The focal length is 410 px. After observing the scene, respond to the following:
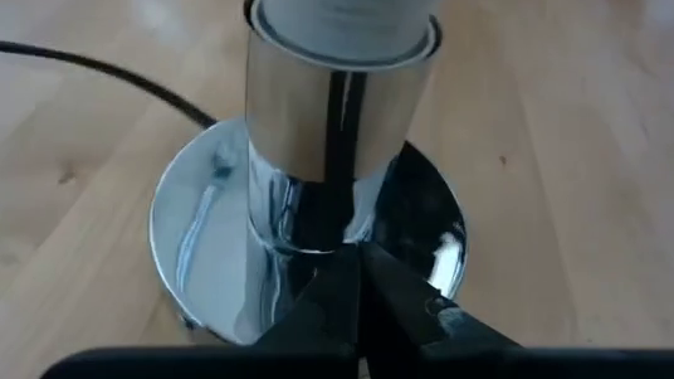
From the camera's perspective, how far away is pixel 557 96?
211mm

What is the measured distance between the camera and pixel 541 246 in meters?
0.141

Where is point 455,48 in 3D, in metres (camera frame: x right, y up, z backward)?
(0.067, 0.080, -0.233)

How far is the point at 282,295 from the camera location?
0.110m

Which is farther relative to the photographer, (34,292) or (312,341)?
(34,292)

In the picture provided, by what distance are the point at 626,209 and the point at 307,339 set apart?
0.152 m

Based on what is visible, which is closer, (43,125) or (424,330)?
(424,330)

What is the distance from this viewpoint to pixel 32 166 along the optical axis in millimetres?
132

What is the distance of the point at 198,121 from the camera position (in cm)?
15.7

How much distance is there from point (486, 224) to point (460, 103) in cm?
7.5

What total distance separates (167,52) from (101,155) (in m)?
0.068

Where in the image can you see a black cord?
(64, 58)

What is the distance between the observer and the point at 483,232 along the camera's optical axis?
14.2cm

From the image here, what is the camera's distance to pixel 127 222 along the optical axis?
4.93 inches

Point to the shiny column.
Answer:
(337,110)

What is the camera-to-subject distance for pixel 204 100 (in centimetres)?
16.6

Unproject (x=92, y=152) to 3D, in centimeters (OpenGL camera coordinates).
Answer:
(-8.7, 1.3, -13.9)

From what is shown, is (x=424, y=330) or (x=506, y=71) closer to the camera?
(x=424, y=330)

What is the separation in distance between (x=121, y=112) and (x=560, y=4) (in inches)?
11.55
